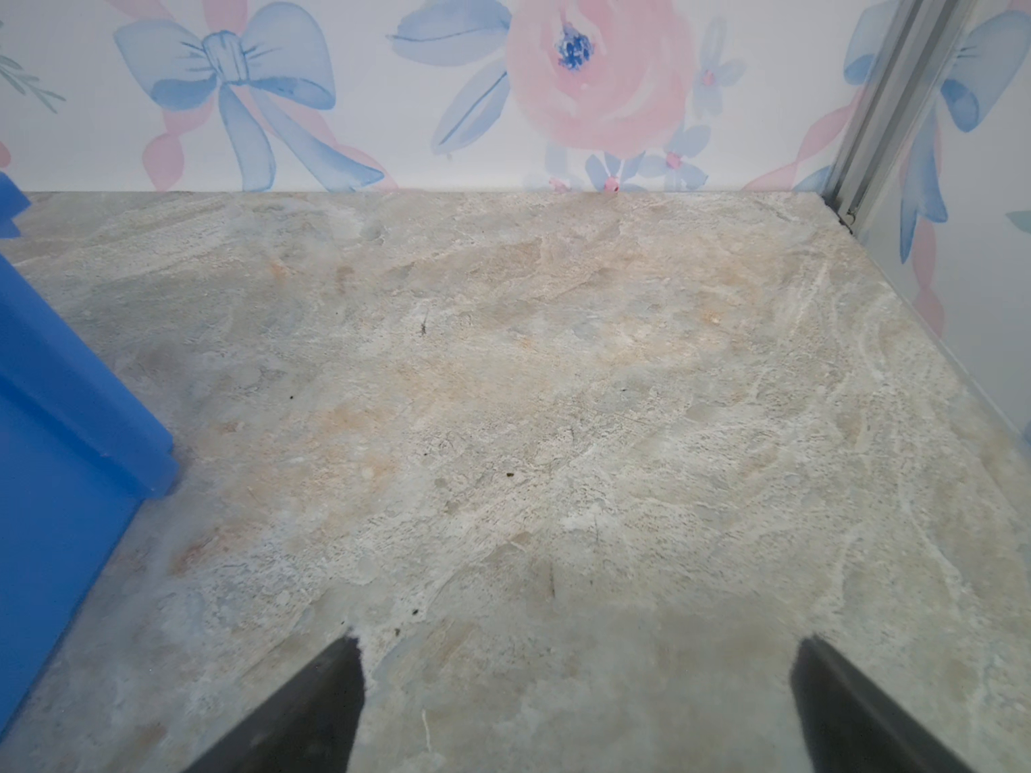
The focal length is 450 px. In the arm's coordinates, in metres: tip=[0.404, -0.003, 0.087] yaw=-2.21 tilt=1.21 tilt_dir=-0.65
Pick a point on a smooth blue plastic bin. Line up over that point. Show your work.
Smooth blue plastic bin: pixel (67, 448)
Where the gripper would land: (569, 731)
Offset right in the picture ≈ -0.179 m
Offset up in the picture ≈ 0.072 m
Picture right, in the arm's axes = (cos(yaw), sin(yaw)) = (cos(-2.21), sin(-2.21)) = (-0.597, -0.803)
Picture up, in the arm's axes = (-sin(yaw), cos(yaw)) = (0.803, -0.597)
Move = offset right · picture right + offset up · picture up = -0.179 · (-0.597, -0.803) + 0.072 · (0.803, -0.597) = (0.165, 0.101) m
Target = tip + move = (0.404, -0.003) + (0.165, 0.101) = (0.569, 0.098) m
Length of the move = √(0.165² + 0.101²) = 0.193 m
Lined up before the move (within 0.02 m)? 0.193 ≥ 0.02, so no
